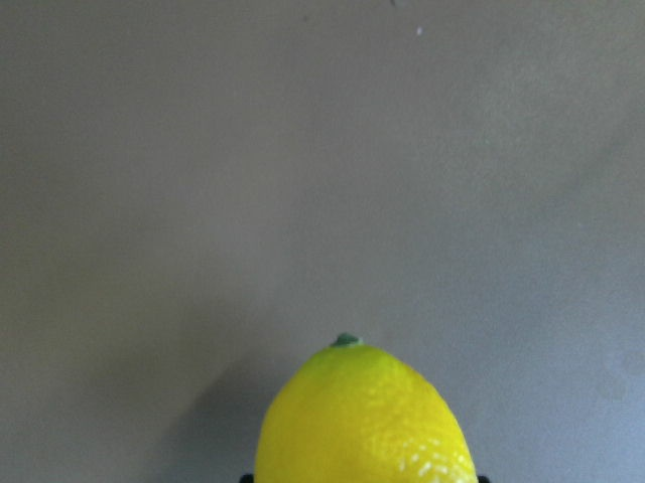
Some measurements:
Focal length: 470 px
### 8 centimetres — is the spot at pixel <89, 79> closer than that to the camera? Write 1 for yes and 0 for no.
0

### Depth to the spot at pixel <71, 214>, please. I need it in cm. A rough figure will do.
17 centimetres.

### Distance of the spot at pixel <70, 36> from camera < 28 centimetres? Write 1 for yes and 0 for no.
1

### So how far away from us is the spot at pixel <20, 292> in this picture in cm? A rough figure will do.
16 centimetres.

